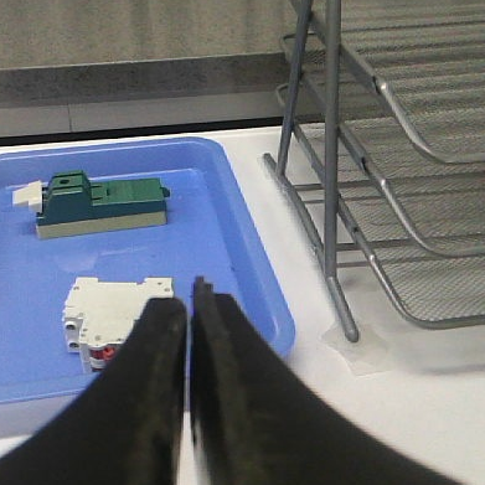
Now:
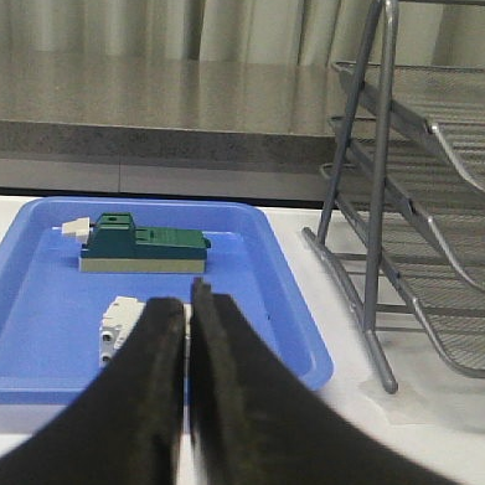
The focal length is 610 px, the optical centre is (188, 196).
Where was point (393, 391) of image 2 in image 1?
[356, 340]
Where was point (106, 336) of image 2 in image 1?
[70, 326]
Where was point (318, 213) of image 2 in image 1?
[277, 135]
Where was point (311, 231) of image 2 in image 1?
[271, 157]
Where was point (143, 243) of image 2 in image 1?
[100, 203]
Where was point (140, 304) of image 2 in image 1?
[101, 285]
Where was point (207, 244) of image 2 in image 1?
[166, 194]
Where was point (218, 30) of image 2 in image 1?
out of view
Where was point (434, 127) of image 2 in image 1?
[383, 86]
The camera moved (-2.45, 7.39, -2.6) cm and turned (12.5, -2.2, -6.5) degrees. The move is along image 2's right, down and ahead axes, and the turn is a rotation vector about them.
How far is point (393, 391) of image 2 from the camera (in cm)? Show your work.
Match in image 1: (356, 340)
Lens distortion: small
Corrected for the turn = (356, 340) rotated by (-12.5, 2.2, 6.5) degrees = (370, 515)
Disparity in y = 515 - 391 = 124 px
Pixels from centre = 515 - 196 = 319 px
Depth = (focal length * move down - pixels from centre * move ahead) / disparity = (610 * 7.39 - 319 * (-2.6)) / 124 = (4507.9 - (-829.4)) / 124 = 5337.3 / 124 = 43.0 cm
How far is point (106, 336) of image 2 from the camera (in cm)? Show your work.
Match in image 1: (70, 326)
Lens distortion: small
Corrected for the turn = (70, 326) rotated by (-12.5, 2.2, 6.5) degrees = (64, 458)
Disparity in y = 458 - 336 = 122 px
Pixels from centre = 458 - 196 = 262 px
Depth = (focal length * move down - pixels from centre * move ahead) / disparity = (610 * 7.39 - 262 * (-2.6)) / 122 = (4507.9 - (-681.2)) / 122 = 5189.1 / 122 = 42.5 cm
